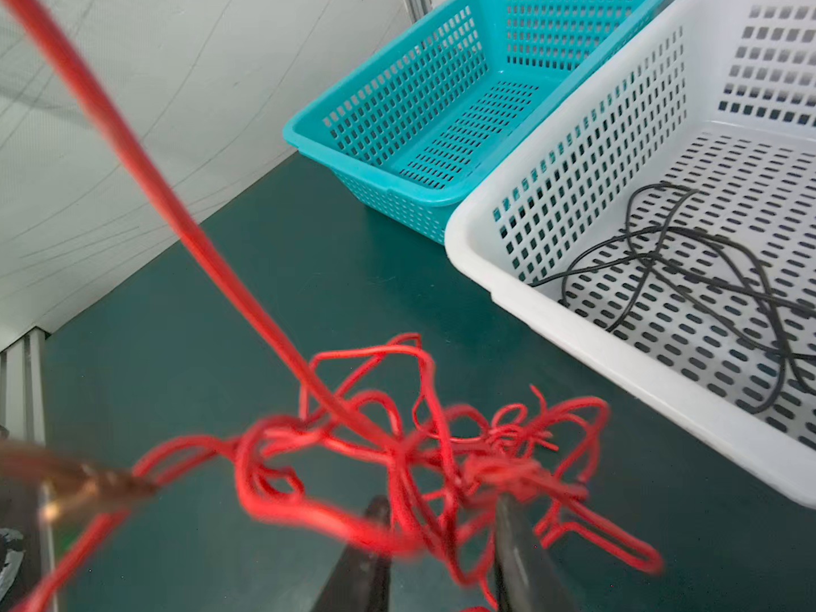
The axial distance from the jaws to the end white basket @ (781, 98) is 30.5 centimetres.
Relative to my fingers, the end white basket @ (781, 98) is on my right.
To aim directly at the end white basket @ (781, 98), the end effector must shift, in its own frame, up.
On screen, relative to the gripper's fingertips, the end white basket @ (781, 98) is higher.
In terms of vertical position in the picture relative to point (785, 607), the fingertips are further up.
